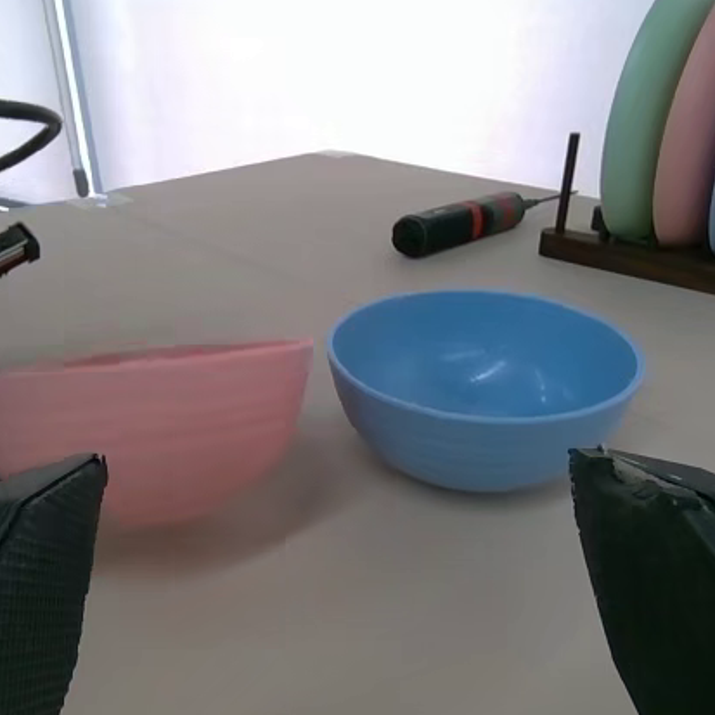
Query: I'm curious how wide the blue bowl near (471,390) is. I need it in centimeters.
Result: approx. 10.8 centimeters
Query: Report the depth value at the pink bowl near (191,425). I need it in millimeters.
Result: approx. 209 millimeters
